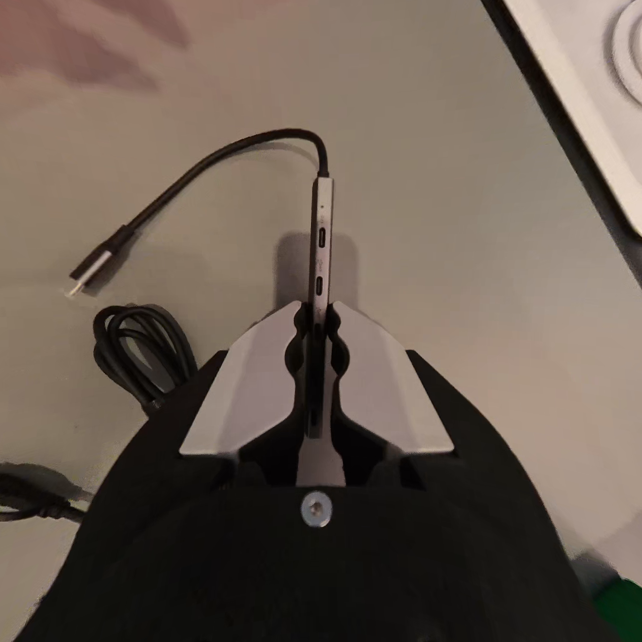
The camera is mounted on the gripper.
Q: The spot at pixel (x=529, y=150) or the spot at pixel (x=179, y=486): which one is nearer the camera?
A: The spot at pixel (x=179, y=486).
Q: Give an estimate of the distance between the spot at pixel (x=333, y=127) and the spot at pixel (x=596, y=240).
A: 18.4 centimeters.
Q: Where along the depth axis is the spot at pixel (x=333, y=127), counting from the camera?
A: 16.5 centimeters.
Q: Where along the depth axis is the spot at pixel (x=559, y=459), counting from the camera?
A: 16.4 centimeters.
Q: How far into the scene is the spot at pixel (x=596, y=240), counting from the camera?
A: 17.6 centimeters.
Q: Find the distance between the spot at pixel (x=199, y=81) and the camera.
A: 15.9 centimeters.
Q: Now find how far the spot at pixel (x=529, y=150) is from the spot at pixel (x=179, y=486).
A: 25.1 centimeters.
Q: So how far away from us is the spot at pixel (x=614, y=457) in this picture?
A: 16.7 centimeters.
